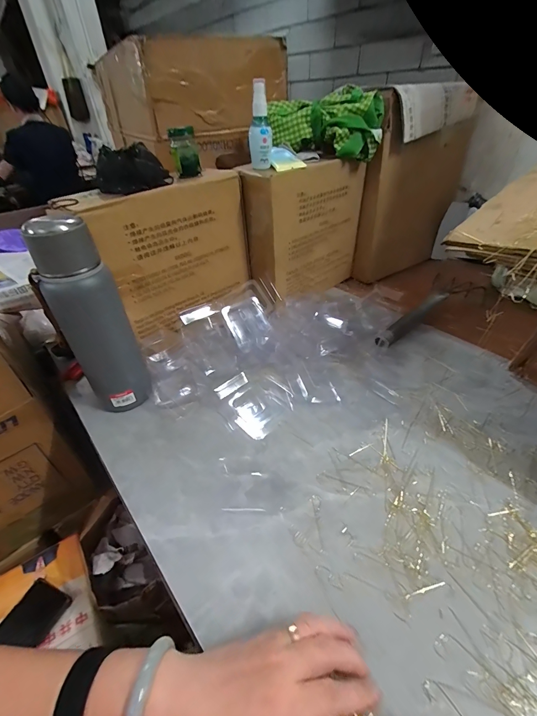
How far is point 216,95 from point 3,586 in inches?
39.68

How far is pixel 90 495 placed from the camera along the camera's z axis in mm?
734

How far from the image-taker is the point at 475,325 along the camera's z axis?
26.46 inches

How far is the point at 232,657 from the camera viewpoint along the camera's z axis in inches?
9.62

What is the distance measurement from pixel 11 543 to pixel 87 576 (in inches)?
8.28

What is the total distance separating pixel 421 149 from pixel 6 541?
1.195 metres

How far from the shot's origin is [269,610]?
302mm

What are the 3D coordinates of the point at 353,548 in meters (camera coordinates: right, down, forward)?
(0.089, 0.198, 0.339)

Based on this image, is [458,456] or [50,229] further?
[458,456]

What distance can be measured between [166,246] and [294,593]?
0.501 m

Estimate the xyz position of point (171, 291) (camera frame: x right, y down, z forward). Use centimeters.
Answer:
(-17.0, -11.6, 57.1)

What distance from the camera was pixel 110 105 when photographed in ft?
2.900

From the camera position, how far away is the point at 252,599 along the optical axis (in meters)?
0.309

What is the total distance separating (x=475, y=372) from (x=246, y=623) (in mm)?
497

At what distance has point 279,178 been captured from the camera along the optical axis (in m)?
0.543

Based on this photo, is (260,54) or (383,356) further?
(260,54)

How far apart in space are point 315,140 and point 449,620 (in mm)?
766

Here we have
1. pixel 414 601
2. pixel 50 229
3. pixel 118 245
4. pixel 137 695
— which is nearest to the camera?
pixel 137 695

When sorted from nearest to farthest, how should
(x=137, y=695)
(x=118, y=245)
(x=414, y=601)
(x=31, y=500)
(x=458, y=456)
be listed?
1. (x=137, y=695)
2. (x=414, y=601)
3. (x=458, y=456)
4. (x=118, y=245)
5. (x=31, y=500)

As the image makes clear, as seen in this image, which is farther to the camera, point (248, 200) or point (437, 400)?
point (248, 200)

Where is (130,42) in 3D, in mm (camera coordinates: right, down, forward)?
(-255, -585, 602)

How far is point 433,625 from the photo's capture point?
0.288 m

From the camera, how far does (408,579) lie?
315 millimetres
